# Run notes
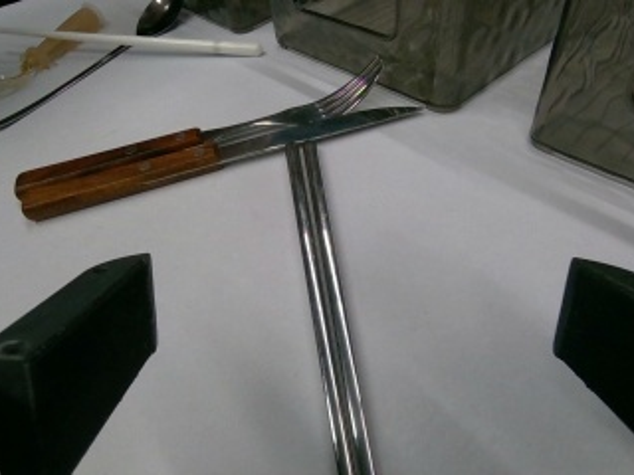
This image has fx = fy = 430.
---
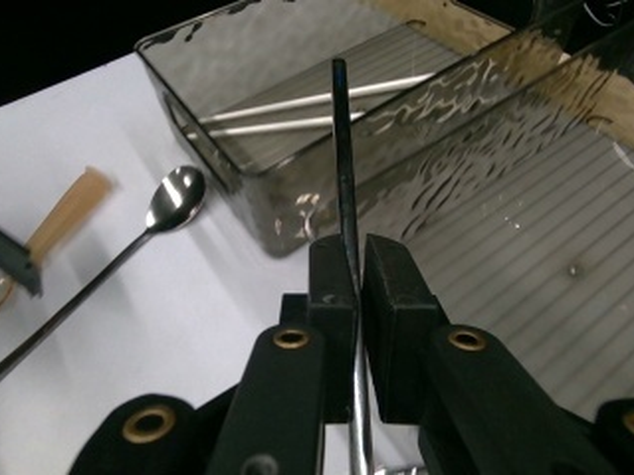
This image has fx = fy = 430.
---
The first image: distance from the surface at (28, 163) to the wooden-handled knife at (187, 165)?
10.9 centimetres
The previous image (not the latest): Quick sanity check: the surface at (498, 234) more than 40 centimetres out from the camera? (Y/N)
N
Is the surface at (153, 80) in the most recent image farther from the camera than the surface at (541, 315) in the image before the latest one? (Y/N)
Y
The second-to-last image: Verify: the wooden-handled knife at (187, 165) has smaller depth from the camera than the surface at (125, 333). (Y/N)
N
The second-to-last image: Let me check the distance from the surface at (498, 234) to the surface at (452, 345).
5.3 centimetres
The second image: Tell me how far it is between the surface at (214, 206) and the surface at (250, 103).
10.5 centimetres
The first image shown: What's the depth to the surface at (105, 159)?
21.9 centimetres
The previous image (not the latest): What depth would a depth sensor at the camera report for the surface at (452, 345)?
14.0 centimetres
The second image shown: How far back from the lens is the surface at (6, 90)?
41.5 centimetres
